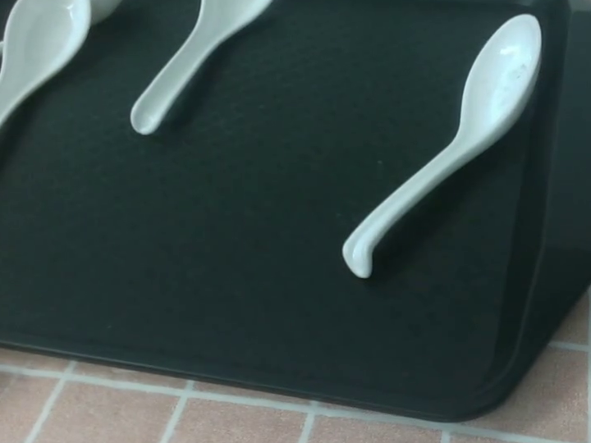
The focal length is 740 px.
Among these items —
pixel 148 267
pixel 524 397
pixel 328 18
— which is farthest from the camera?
pixel 328 18

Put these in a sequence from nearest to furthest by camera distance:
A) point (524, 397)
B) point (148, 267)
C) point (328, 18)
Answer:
point (524, 397) → point (148, 267) → point (328, 18)

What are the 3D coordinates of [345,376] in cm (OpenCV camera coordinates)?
(1.9, 5.8, 27.5)

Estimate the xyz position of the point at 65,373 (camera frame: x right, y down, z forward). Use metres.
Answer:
(-0.089, 0.059, 0.306)

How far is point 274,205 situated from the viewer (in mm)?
348

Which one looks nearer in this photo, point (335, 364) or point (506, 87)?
point (335, 364)

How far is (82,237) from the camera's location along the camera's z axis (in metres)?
0.356

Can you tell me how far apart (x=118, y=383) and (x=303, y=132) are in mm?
154

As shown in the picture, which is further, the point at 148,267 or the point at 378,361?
the point at 148,267

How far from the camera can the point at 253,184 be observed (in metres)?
0.360

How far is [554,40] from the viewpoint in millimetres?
368

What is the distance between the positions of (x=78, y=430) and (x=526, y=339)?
0.541 feet

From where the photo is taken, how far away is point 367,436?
25.7 centimetres

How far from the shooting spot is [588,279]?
0.255 m

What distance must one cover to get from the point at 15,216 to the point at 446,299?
0.211 m

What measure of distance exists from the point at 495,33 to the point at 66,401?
26.4cm

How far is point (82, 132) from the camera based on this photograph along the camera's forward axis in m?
0.412

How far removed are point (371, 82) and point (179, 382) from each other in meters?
0.196

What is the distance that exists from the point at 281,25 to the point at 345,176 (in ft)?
0.478

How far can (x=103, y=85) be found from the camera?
1.442ft

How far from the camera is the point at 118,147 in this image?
0.399 m

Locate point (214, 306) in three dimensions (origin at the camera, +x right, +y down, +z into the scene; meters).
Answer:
(-0.033, 0.035, 0.312)
